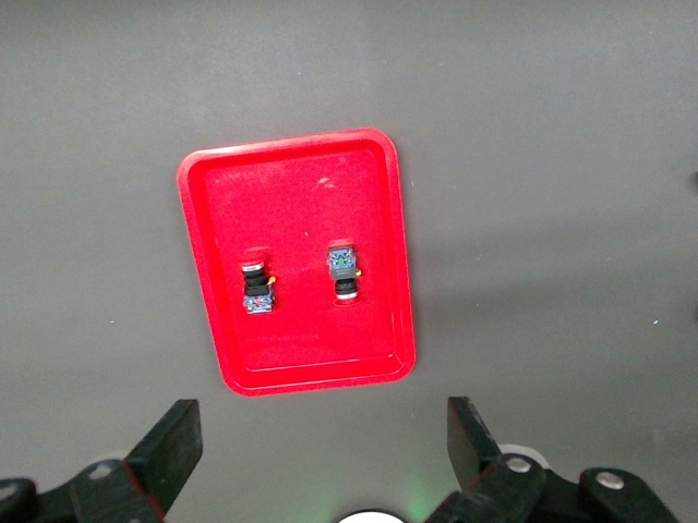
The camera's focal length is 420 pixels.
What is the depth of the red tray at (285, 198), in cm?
55.7
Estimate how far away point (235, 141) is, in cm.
51.8
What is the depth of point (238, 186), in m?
0.532
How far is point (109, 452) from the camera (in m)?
0.638
